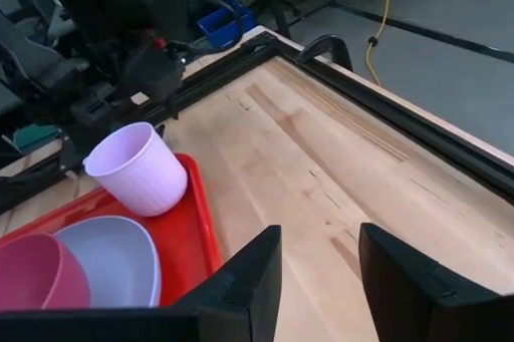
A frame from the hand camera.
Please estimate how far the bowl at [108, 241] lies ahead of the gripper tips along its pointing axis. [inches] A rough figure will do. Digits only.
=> 9
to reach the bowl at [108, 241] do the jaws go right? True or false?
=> False
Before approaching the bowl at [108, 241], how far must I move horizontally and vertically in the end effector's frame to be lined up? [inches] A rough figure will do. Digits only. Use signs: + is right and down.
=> (-9, 6)
